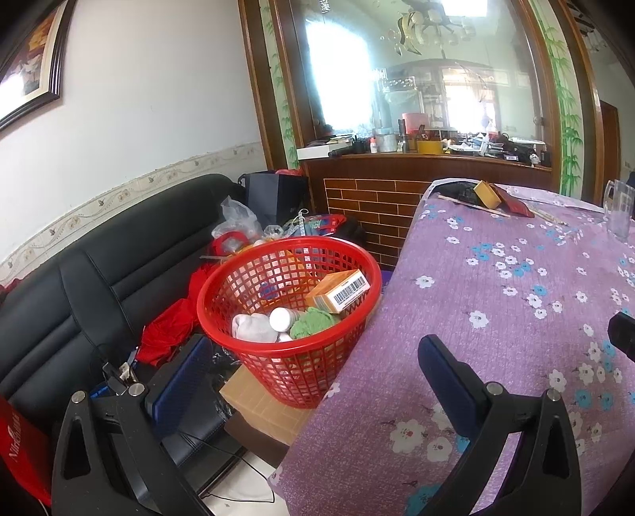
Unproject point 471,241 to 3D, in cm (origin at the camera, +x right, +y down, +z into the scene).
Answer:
(26.0, -4.0, 34.6)

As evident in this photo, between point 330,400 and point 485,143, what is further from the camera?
point 485,143

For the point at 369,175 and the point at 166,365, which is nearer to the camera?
the point at 166,365

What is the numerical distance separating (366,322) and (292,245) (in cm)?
16.2

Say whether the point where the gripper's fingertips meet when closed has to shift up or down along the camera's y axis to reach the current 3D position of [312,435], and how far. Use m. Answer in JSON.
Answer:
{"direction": "down", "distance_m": 0.085}

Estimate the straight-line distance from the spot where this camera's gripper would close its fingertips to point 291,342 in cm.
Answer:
6.5

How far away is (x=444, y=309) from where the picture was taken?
22.8 cm

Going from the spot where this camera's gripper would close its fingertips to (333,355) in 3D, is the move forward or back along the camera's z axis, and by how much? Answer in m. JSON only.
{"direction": "forward", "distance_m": 0.091}

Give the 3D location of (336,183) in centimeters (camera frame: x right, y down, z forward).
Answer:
(10.1, -40.2, 114.9)

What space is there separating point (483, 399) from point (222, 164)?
1.569m

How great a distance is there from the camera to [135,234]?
0.797m

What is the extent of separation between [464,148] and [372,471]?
40.99 inches

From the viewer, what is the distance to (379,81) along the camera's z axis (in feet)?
3.057

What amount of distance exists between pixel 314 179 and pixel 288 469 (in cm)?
124.9

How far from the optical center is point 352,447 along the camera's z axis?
0.410 ft

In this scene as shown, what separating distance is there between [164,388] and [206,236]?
1.075 metres

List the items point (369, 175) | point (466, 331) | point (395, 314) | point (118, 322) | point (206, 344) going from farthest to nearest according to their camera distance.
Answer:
point (369, 175)
point (118, 322)
point (395, 314)
point (466, 331)
point (206, 344)

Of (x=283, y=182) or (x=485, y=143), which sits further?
(x=283, y=182)

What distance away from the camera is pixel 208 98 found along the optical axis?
3.708ft

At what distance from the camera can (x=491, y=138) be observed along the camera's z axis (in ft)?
2.285

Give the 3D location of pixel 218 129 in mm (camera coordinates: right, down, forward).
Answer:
(-598, -841, 1254)

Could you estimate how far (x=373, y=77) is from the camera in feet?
3.068

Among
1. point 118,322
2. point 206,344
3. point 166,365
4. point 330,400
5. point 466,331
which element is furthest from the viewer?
point 118,322

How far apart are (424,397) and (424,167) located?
0.912 metres

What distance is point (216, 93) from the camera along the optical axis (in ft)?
3.805

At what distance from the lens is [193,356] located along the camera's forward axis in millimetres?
85

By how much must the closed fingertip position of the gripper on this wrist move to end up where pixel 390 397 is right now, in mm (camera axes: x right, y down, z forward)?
(56, 63, 25)
